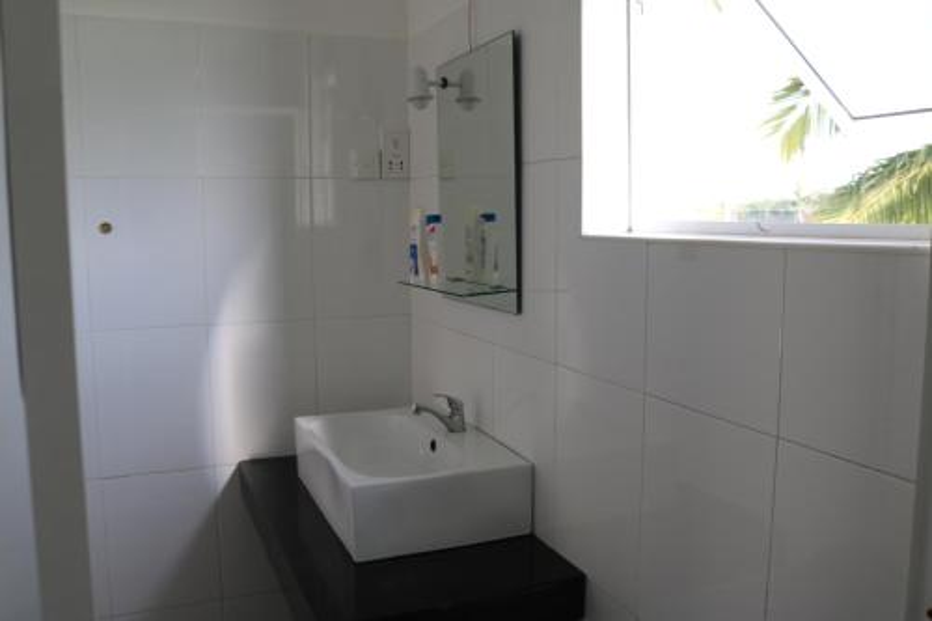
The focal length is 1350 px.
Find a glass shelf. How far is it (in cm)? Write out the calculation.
Position in the image: (459, 288)
Opposite edges: (399, 284), (517, 291)
Span in pixels = √((517 - 399)² + (291 - 284)²) = 118 px
Real span ≈ 30.0 cm
Distance from the camera = focal length × real span / span in pixels = 1350 × 30.0 / 118 = 343.2 cm
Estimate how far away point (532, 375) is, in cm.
318.4
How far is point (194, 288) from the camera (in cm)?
373.2
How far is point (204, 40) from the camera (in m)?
3.677
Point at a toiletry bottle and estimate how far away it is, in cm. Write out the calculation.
Position in the image: (414, 248)
Opposite edges: (414, 209), (416, 284)
Span in pixels = √((416 - 414)² + (284 - 209)²) = 75 px
Real span ≈ 20.2 cm
Distance from the camera = focal length × real span / span in pixels = 1350 × 20.2 / 75 = 363.6 cm
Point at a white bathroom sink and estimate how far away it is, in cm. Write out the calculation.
Position in the image: (411, 483)
Opposite edges: (299, 461), (530, 506)
Span in pixels = √((530 - 299)² + (506 - 461)²) = 235 px
Real span ≈ 55.2 cm
Distance from the camera = focal length × real span / span in pixels = 1350 × 55.2 / 235 = 317.1 cm
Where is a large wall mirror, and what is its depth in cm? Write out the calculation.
Position in the image: (481, 174)
Opposite edges: (478, 47), (481, 304)
Span in pixels = √((481 - 478)² + (304 - 47)²) = 257 px
Real span ≈ 64.2 cm
Distance from the camera = focal length × real span / span in pixels = 1350 × 64.2 / 257 = 337.2 cm
